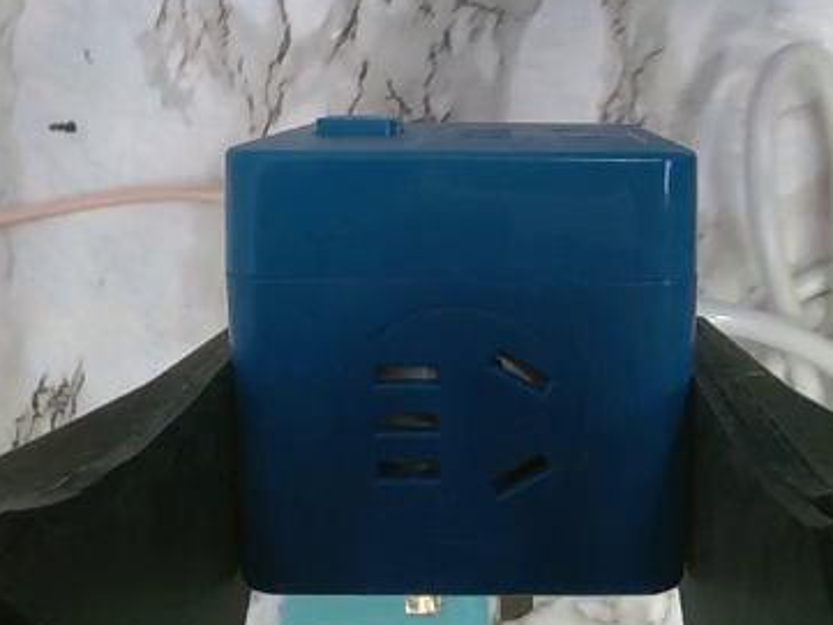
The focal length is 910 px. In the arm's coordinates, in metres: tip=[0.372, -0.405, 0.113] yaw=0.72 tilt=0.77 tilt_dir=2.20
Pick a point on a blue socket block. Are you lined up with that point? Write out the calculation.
Blue socket block: pixel (460, 298)
Going straight down, the gripper lands at: (482, 337)
Gap right in the image ~ -0.004 m
Gap up in the image ~ 0.014 m
Image right, in the arm's axes = (cos(yaw), sin(yaw)) = (cos(0.72), sin(0.72)) = (0.752, 0.659)
Image up, in the arm's axes = (-sin(yaw), cos(yaw)) = (-0.659, 0.752)
Move = gap right * image right + gap up * image up = -0.004 * (0.752, 0.659) + 0.014 * (-0.659, 0.752) = (-0.012, 0.008) m
New position = tip + move = (0.372, -0.405) + (-0.012, 0.008) = (0.360, -0.397) m
Length of the move = sqrt((-0.012)**2 + 0.008**2) = 0.014 m
Lined up (within 0.02 m)? 0.014 < 0.02, so yes
